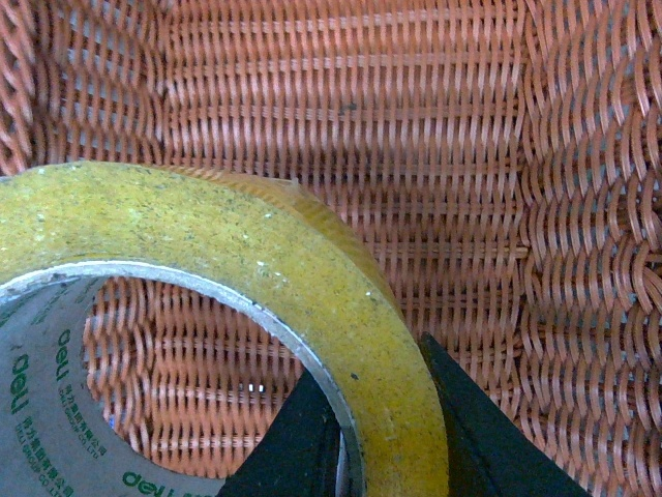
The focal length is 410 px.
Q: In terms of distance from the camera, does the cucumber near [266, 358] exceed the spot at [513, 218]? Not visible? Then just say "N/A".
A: N/A
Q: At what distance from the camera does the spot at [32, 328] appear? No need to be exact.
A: 90 mm
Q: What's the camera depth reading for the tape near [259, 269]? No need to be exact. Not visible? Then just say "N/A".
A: 66 mm
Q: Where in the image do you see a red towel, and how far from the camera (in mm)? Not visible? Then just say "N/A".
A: N/A
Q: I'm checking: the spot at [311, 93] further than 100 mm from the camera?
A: yes
